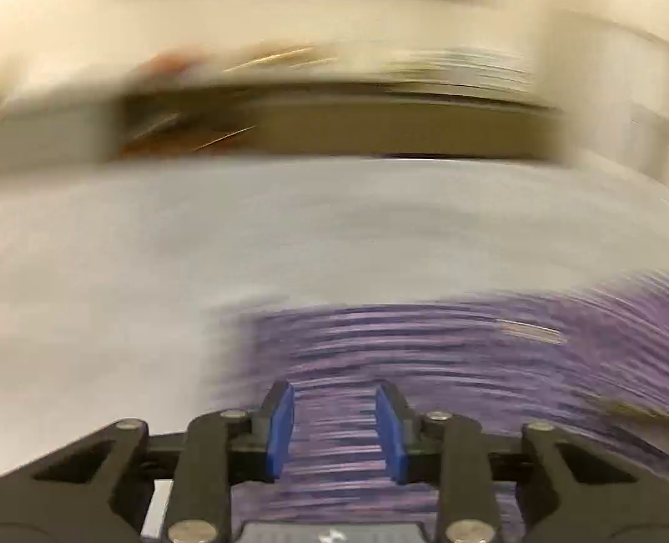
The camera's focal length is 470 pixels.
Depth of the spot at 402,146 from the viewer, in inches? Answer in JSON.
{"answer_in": 60.7}
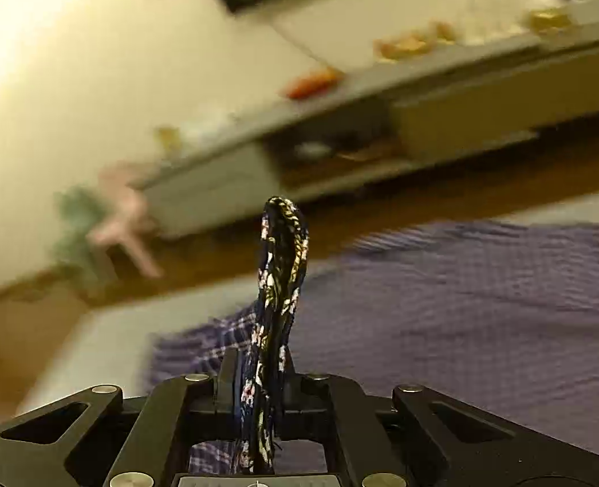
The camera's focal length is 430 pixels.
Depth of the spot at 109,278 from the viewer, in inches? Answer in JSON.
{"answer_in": 87.2}
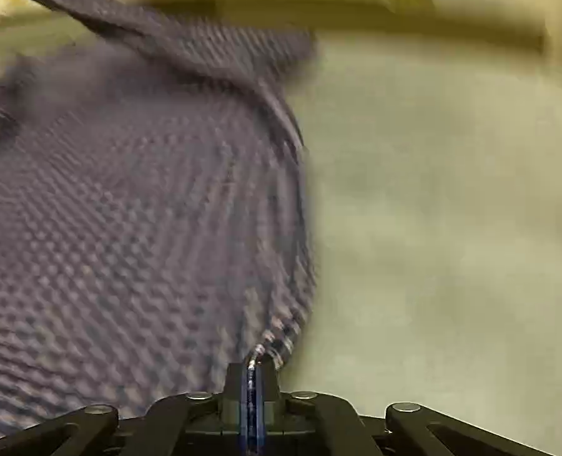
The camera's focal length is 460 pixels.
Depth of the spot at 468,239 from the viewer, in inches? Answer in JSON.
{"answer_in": 10.1}
